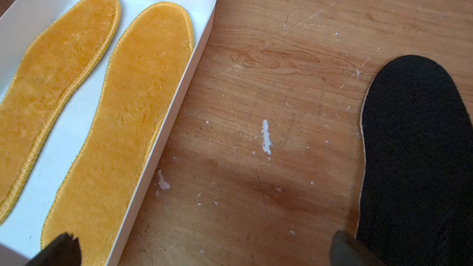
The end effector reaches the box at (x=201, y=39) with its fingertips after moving 3 mm left, 28 mm up and 160 mm forward.
